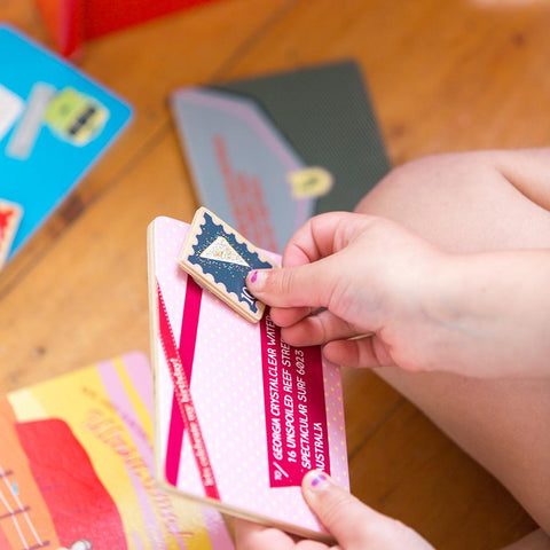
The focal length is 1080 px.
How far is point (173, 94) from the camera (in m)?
0.72
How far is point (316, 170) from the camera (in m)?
0.73
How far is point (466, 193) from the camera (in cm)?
59.5
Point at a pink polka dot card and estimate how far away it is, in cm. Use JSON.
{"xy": [237, 401], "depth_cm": 51.1}
